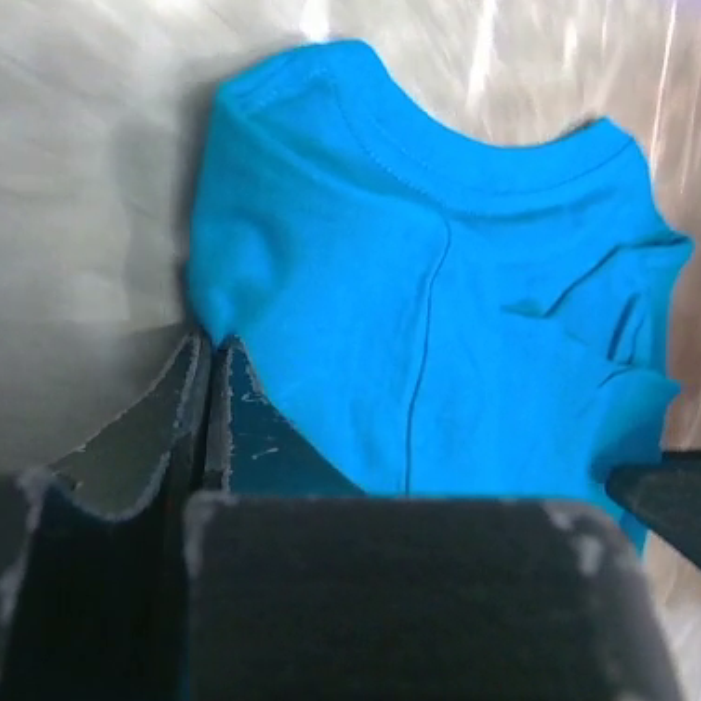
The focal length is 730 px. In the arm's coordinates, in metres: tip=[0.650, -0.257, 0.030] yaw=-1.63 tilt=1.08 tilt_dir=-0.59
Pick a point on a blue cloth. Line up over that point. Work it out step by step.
Blue cloth: pixel (445, 302)
Where the gripper would land: (204, 349)
Offset right in the image ≈ 0.088 m
Offset up in the image ≈ 0.006 m
Image right, in the arm's axes = (cos(yaw), sin(yaw)) = (cos(-1.63), sin(-1.63)) = (-0.059, -0.998)
Image up, in the arm's axes = (-sin(yaw), cos(yaw)) = (0.998, -0.059)
Move = offset right × image right + offset up × image up = 0.088 × (-0.059, -0.998) + 0.006 × (0.998, -0.059) = (0.001, -0.088) m
Target = tip + move = (0.650, -0.257) + (0.001, -0.088) = (0.651, -0.345) m
Distance to move = √(0.001² + (-0.088)²) = 0.088 m
Lined up before the move (within 0.02 m)? 0.088 ≥ 0.02, so no
